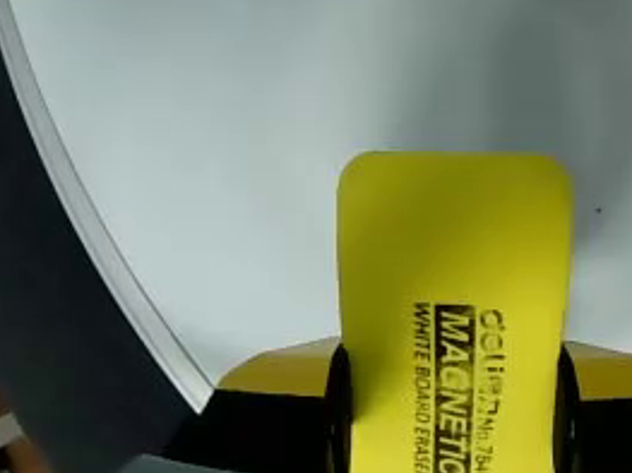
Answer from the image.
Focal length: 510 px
### i need the depth for the spot at pixel 484,39
Use mm. No need to be exact. Number only.
148

### From the camera, how far is the spot at pixel 342,145 in mm? No need to be exact. Number only.
169

### Straight-line distance, the spot at pixel 457,198 to the spot at pixel 541,260 in mm? No need to be exact. Number only.
20

### How far does the spot at pixel 515,188 lie from the point of view of this shot in mm? No need to be exact. Number only.
88

### Is the spot at pixel 541,260 nearer to the camera than the spot at pixel 85,255, or the other way round?
spot at pixel 541,260

